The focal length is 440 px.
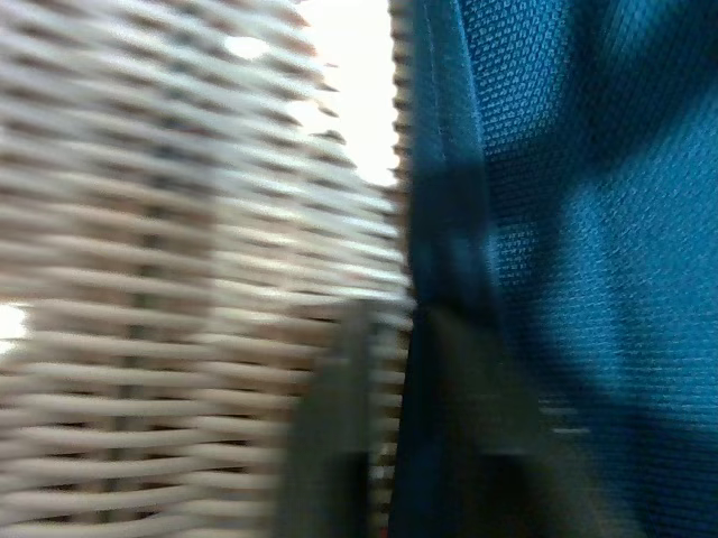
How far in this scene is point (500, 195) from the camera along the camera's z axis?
0.122 m
